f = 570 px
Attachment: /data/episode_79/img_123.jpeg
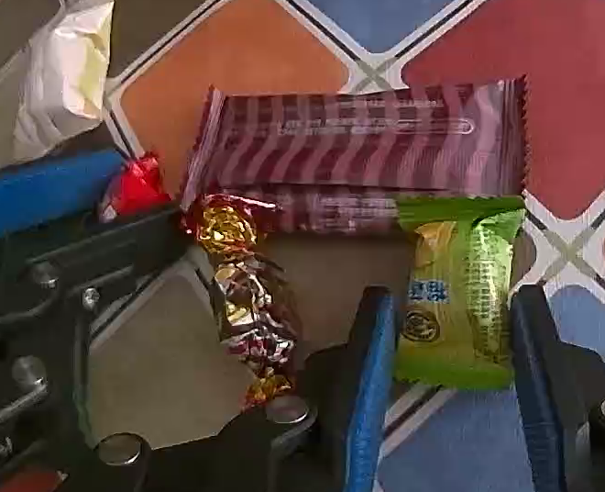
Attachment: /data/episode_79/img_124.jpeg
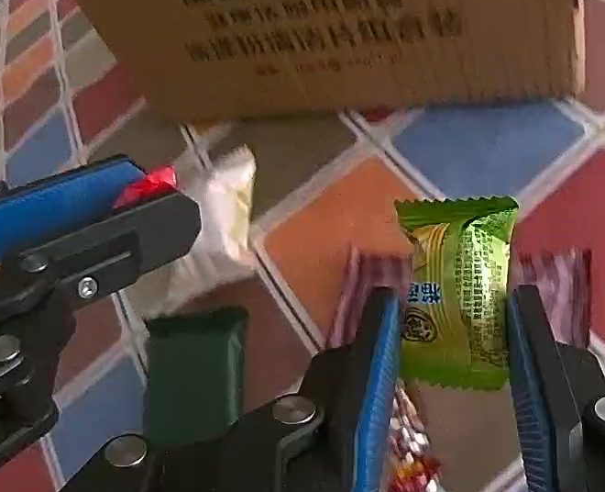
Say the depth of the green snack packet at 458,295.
110mm

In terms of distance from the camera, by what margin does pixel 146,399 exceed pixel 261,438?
155mm

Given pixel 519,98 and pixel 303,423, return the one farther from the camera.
pixel 519,98

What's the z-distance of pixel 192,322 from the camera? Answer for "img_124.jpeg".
239mm

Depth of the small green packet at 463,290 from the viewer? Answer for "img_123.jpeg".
112mm

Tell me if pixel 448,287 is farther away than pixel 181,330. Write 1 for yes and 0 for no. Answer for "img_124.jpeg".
0

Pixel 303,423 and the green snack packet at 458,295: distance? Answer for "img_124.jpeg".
46mm

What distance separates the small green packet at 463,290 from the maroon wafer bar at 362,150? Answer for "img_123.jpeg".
48mm

